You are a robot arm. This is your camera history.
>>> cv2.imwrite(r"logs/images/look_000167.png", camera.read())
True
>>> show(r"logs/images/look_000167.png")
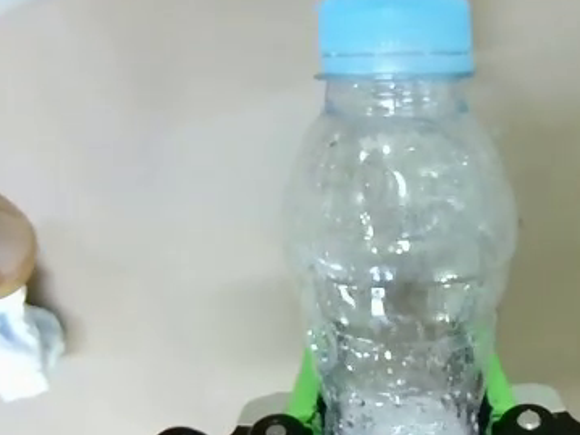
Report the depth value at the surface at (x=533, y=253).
Approximately 14.8 centimetres.
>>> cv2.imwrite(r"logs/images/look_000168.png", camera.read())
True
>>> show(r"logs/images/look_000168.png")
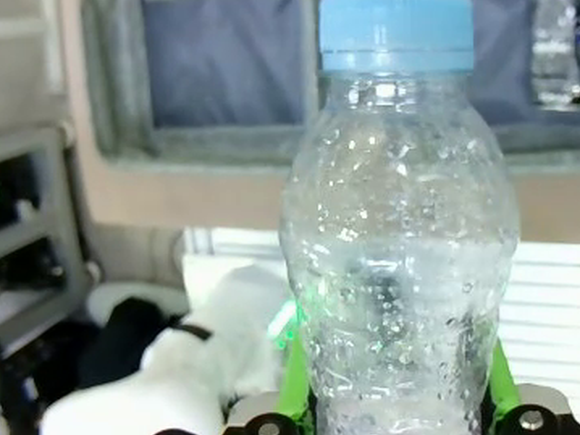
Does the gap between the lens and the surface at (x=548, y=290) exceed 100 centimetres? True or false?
False.
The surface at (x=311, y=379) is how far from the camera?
Approximately 12.1 centimetres.
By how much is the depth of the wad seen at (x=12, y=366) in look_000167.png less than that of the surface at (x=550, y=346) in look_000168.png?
57.4 centimetres.
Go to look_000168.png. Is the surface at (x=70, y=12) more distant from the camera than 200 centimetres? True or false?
False.
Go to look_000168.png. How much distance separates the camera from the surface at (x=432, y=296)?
Approximately 10.0 centimetres.
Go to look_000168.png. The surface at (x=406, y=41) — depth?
Approximately 9.6 centimetres.
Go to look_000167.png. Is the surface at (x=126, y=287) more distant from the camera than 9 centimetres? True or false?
True.
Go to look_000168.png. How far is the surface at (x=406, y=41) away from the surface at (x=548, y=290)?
Approximately 72.5 centimetres.
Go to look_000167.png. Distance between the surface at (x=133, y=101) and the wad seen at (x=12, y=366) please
Approximately 9.8 centimetres.
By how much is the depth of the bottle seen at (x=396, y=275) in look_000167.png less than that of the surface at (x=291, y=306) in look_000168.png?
76.6 centimetres.
